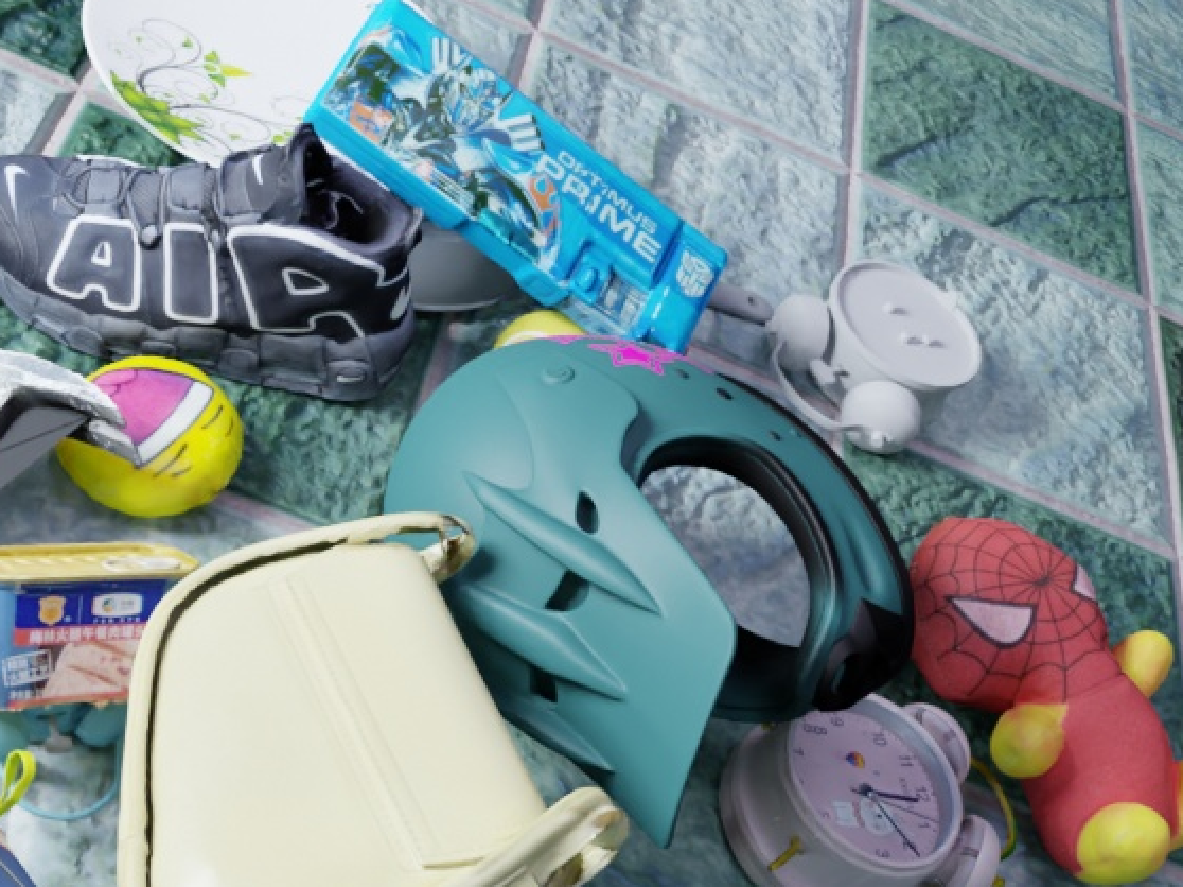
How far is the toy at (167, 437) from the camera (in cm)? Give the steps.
Edges: (57, 446), (243, 445)
True size ~ 9.3 cm
Size in pixels = sqrt((243 - 57)**2 + (446 - 445)**2) = 186 px
Focal length ~ 1950 px
Depth = focal length * true size / size in pixels = 1950 * 9.3 / 186 = 97.5 cm
